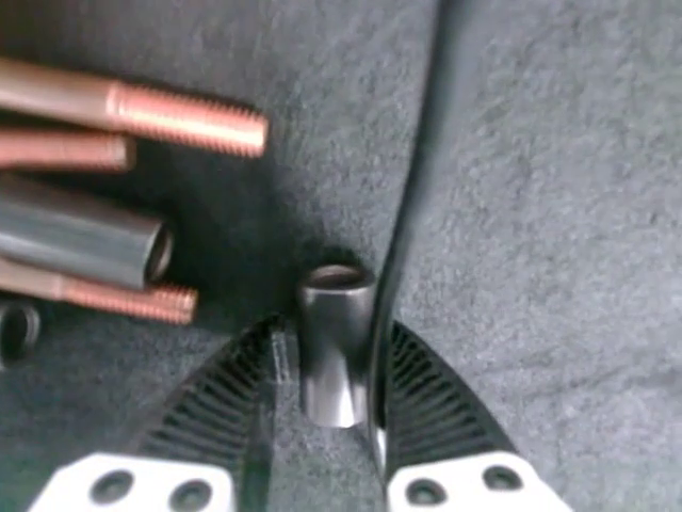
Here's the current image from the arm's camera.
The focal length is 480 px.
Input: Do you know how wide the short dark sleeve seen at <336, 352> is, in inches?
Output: Around 0.6 in.
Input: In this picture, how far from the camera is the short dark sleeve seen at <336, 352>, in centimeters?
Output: Around 10.7 cm.
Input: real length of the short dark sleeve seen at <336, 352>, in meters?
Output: Around 0.038 m.
